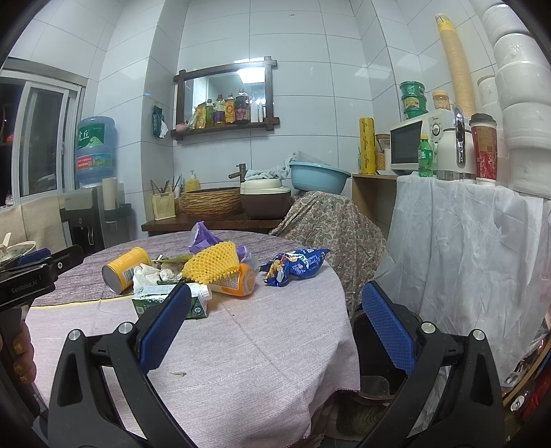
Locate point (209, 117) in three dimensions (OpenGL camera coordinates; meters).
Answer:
(-0.440, 0.706, -1.236)

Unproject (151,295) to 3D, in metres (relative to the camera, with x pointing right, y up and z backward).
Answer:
(-0.192, -0.110, -0.273)

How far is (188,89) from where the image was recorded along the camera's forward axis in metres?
1.258

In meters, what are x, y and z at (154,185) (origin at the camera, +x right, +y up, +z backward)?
(-0.740, 0.237, -1.133)

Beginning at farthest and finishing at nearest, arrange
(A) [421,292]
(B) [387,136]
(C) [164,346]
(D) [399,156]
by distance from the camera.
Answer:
(B) [387,136] → (D) [399,156] → (A) [421,292] → (C) [164,346]

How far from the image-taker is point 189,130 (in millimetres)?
1248

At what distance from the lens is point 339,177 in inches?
39.90

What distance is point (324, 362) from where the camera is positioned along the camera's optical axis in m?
0.210

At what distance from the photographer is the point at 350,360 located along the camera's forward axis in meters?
0.255

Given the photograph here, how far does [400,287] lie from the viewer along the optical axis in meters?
0.661

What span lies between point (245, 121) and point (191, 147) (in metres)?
0.439

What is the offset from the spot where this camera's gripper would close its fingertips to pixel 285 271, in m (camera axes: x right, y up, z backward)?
(0.018, -0.053, -0.270)

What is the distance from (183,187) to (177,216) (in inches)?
10.12

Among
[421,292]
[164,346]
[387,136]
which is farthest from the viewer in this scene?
[387,136]

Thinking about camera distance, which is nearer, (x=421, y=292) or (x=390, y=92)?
(x=421, y=292)

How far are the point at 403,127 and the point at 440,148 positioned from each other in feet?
1.269

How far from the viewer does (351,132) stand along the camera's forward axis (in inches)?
51.23

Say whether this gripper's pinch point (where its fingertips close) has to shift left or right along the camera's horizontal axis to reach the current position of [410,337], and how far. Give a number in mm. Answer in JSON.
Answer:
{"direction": "right", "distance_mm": 50}

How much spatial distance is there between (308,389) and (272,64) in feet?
5.344

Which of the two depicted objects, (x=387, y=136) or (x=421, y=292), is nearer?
(x=421, y=292)

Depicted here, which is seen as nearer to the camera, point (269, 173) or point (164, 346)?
point (164, 346)

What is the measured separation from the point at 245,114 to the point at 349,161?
0.752m

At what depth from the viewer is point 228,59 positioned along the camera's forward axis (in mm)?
1194

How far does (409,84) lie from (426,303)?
3.253 feet

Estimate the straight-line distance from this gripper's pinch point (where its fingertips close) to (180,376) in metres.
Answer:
0.188

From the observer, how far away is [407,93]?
760 mm

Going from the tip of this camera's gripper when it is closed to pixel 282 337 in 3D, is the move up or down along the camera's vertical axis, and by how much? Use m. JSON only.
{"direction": "down", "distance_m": 0.119}
